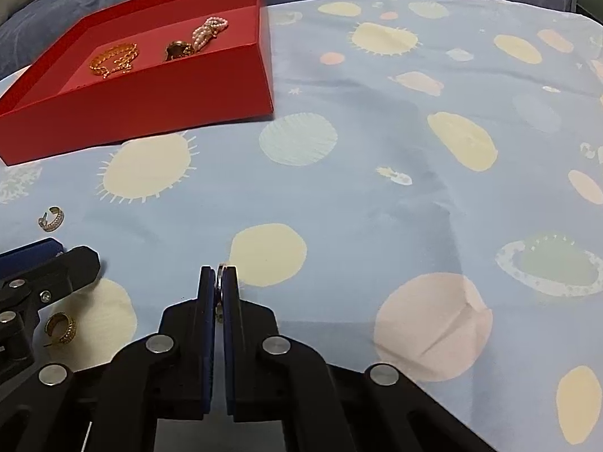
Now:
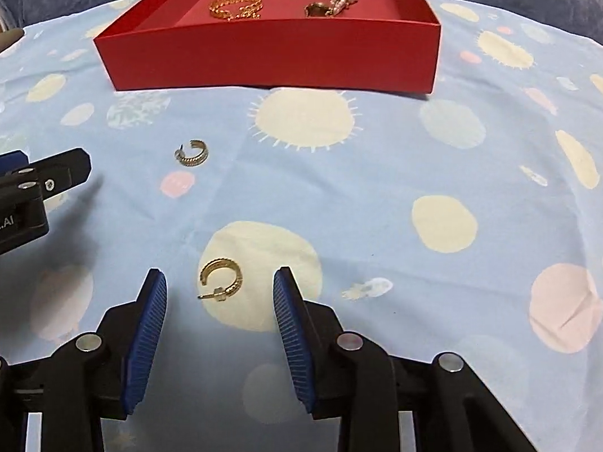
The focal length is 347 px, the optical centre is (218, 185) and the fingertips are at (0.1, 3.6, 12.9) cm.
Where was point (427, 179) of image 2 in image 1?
[255, 208]
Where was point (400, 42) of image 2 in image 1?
[234, 68]
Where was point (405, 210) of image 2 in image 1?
[224, 246]
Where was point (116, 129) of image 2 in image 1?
[2, 204]
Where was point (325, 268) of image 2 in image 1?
[138, 314]
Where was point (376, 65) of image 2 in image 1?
[217, 97]
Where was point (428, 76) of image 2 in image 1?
[265, 96]
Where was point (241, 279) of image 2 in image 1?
[73, 329]
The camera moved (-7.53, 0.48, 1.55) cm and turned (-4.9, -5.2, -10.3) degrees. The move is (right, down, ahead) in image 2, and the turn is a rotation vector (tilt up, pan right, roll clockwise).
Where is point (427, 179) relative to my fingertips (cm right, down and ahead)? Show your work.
Same point in image 1: (255, 208)
Lens distortion: too large to triangulate
Depth by eye ≈ 15.4 cm
Right of the camera ≈ 10.7 cm
Down from the camera ≈ -0.3 cm
From the fingertips = (right, down, depth) − fingertips = (10.7, -0.3, 15.4) − (0.1, 3.6, 12.9) = (10.6, -3.9, 2.5) cm
Between the fingers? no
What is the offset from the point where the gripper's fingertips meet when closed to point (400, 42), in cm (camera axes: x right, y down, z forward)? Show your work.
Same point in image 1: (234, 68)
Lens distortion: too large to triangulate
Depth by eye ≈ 17.1 cm
Right of the camera ≈ 10.7 cm
Down from the camera ≈ -8.4 cm
From the fingertips = (right, down, depth) − fingertips = (10.7, -8.4, 17.1) − (0.1, 3.6, 12.9) = (10.6, -12.0, 4.2) cm
Between the fingers? no
